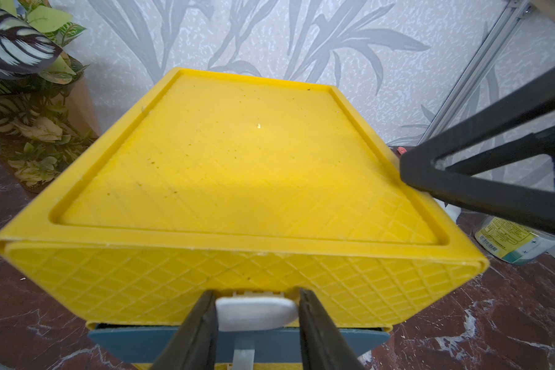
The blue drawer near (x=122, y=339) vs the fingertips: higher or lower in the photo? lower
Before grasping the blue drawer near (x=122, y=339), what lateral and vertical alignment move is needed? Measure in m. left 0.078 m; down 0.041 m
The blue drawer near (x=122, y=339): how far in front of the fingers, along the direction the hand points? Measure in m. 0.007 m
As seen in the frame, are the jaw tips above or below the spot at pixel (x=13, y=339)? above
